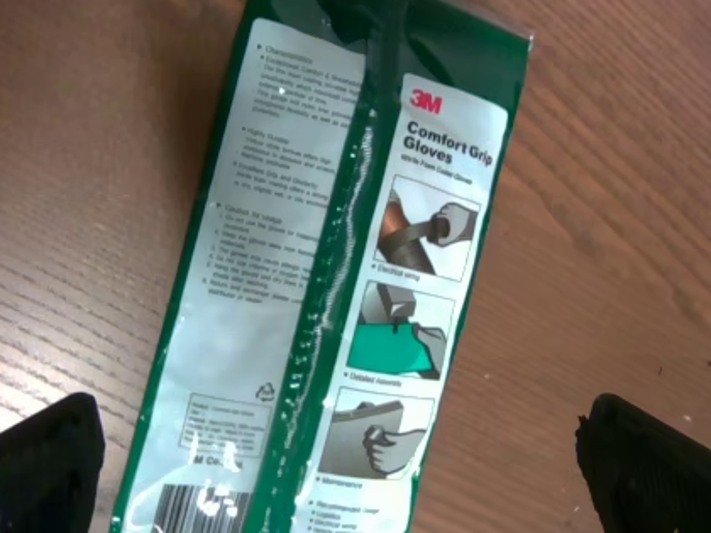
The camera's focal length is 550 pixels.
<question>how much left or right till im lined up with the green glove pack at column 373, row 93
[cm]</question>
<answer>Right by 1.4 cm.</answer>
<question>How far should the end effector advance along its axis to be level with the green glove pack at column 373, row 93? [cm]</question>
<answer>About 17.1 cm.</answer>
